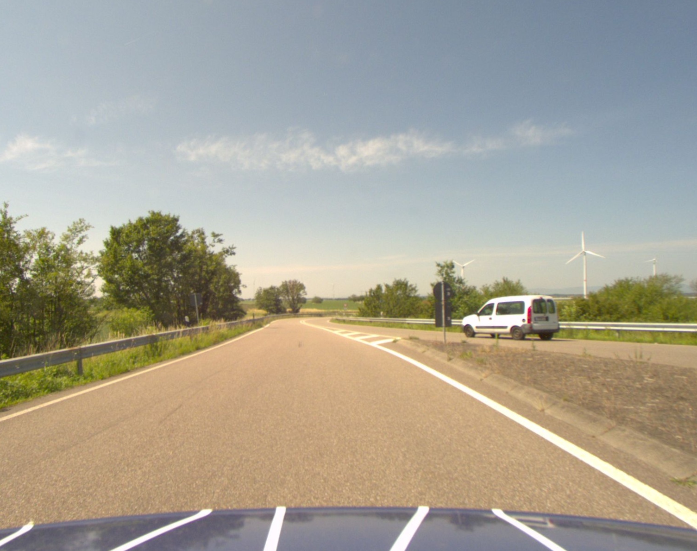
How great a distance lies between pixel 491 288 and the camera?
3325 inches

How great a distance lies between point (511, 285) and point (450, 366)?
77.9 meters

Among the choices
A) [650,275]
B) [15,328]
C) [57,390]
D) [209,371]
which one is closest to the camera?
[57,390]

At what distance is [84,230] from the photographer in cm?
1728

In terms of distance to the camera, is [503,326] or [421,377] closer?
[421,377]

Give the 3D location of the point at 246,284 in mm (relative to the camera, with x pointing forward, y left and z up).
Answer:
(49864, 12805, -1050)

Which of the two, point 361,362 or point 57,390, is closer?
point 57,390

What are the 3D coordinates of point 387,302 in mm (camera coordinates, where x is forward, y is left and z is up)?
(47437, -3813, -3000)

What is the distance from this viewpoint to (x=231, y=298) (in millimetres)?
50081

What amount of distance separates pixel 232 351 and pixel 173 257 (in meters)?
17.5

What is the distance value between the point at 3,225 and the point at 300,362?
1029 centimetres

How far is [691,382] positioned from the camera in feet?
23.4

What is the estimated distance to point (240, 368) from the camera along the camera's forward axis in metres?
10.4

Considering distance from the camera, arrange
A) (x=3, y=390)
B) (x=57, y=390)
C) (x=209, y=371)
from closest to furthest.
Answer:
(x=3, y=390)
(x=57, y=390)
(x=209, y=371)

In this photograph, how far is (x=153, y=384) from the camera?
836cm

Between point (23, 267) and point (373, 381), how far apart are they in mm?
12934

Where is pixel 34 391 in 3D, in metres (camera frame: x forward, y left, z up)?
(7.68, 6.50, -2.39)

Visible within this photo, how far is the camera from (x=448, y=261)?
3614cm

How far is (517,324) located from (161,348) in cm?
1333

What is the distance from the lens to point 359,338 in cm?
2002

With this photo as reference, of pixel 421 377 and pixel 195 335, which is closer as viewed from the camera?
pixel 421 377

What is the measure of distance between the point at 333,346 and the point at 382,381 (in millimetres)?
7254

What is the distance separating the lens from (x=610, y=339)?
1845 centimetres
